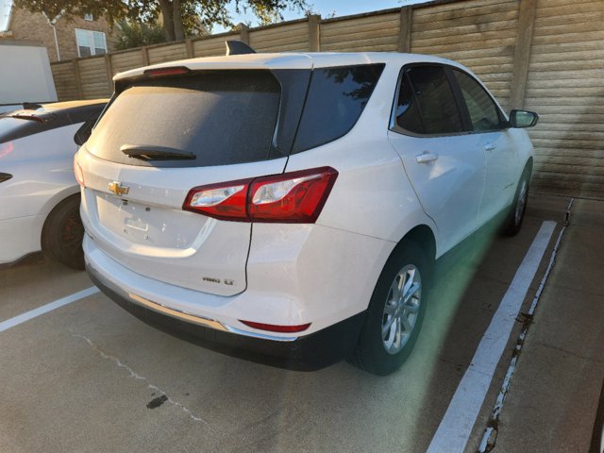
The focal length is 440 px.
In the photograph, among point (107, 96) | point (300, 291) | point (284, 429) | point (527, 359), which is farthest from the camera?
point (107, 96)

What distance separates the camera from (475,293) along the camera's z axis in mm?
3473

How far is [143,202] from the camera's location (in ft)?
6.71

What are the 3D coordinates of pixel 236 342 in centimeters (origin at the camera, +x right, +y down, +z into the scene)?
(-28, 50, 189)

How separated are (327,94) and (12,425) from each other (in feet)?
7.41

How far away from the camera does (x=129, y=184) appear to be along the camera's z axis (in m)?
2.08

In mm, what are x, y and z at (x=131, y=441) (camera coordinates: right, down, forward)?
(-816, 1028, 2104)

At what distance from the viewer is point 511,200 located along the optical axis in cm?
406

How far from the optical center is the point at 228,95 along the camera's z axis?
2.01 m

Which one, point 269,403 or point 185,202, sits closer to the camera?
point 185,202

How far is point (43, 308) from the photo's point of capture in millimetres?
3414

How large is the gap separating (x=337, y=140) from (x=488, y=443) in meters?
1.55

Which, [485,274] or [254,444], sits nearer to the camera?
[254,444]

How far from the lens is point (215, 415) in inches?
88.8

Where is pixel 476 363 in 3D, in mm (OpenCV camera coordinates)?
(1033, 814, 2605)

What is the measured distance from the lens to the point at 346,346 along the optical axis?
201cm

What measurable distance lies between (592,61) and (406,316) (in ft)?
17.1

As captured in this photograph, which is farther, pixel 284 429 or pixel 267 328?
pixel 284 429

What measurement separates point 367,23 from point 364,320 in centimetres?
681

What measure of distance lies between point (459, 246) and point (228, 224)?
184 cm

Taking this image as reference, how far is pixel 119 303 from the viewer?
2363 millimetres

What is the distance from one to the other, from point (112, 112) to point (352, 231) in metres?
1.65

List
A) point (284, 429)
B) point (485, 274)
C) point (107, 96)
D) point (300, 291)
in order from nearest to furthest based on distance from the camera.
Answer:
point (300, 291) → point (284, 429) → point (485, 274) → point (107, 96)
